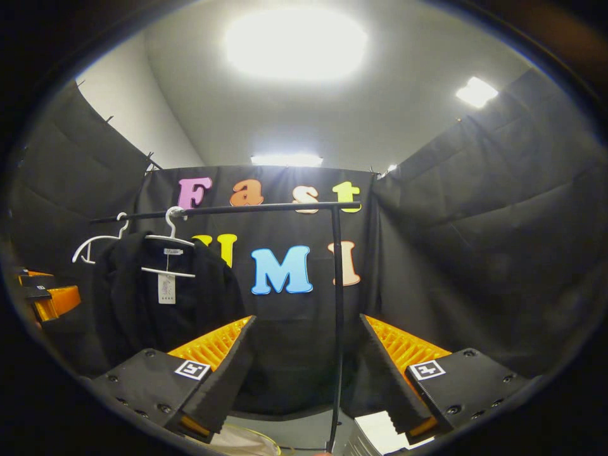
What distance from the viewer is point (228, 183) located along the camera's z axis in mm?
1332

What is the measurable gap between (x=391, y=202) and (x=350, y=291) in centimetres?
63.0

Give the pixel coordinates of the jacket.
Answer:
(125,310)

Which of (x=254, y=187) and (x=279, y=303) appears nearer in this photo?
(x=279, y=303)

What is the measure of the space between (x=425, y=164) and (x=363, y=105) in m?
1.65

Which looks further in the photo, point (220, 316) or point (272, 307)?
point (272, 307)

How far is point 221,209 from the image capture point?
466mm

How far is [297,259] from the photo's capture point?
111.5 cm

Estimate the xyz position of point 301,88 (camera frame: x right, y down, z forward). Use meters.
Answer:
(-0.040, -1.712, 1.695)

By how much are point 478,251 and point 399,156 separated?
2.81 meters

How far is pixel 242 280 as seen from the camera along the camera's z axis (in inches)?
40.79

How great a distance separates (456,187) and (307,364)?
3.842 feet

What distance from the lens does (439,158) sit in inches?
28.28

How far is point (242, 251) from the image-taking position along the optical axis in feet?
3.65

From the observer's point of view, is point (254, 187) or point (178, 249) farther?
point (254, 187)

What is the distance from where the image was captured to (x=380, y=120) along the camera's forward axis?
2076 mm

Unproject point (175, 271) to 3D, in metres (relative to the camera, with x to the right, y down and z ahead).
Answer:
(-0.338, 0.126, 0.444)

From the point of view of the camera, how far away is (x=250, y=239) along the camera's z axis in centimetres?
115.1
